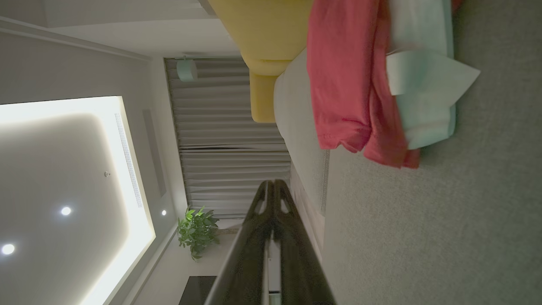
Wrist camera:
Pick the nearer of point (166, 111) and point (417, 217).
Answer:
point (417, 217)
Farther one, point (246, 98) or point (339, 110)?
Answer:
point (246, 98)
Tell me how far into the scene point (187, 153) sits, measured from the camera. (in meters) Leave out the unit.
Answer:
3.90
